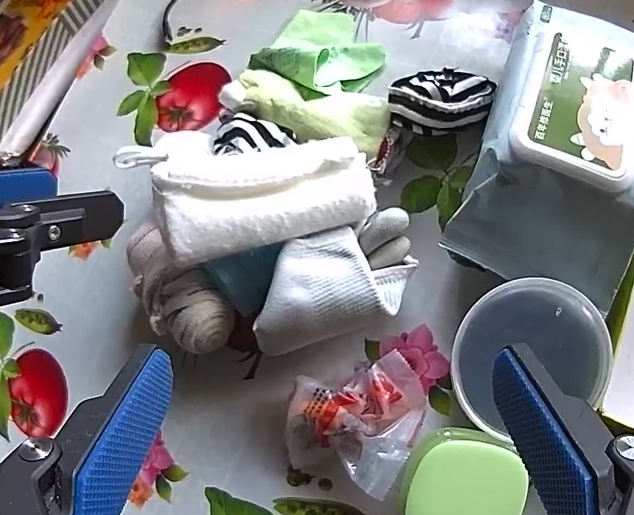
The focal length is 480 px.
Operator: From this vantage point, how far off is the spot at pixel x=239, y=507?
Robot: The depth is 24.4 cm.
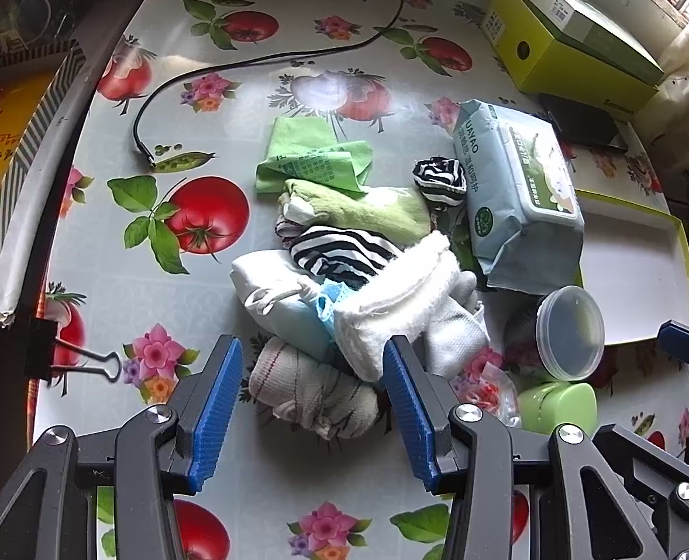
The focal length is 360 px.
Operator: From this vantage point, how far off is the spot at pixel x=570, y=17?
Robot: The depth is 25.7 cm.
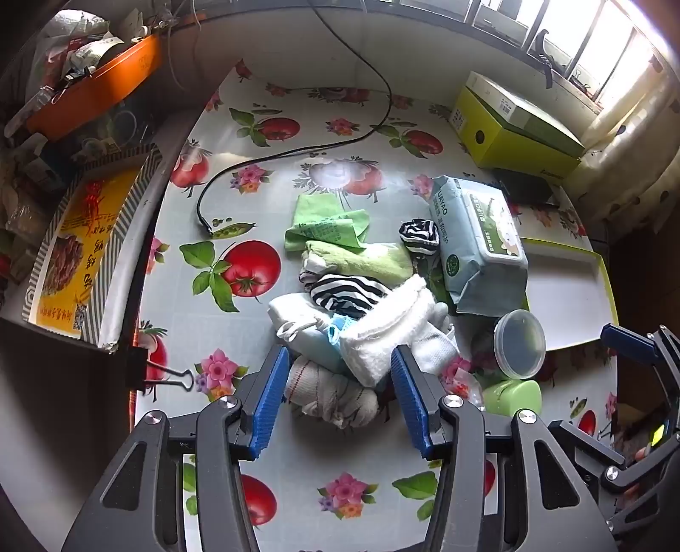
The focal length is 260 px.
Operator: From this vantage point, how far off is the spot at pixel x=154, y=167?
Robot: The depth is 32.1 cm.
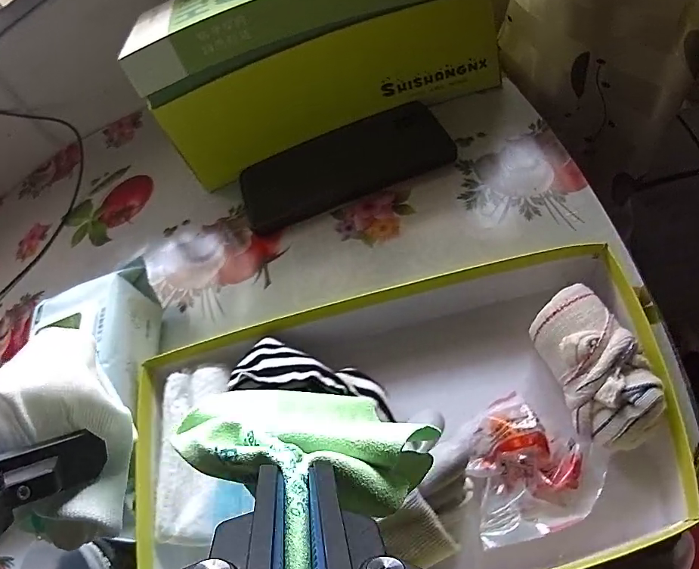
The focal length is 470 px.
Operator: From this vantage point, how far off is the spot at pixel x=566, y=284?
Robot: The depth is 24.7 cm.
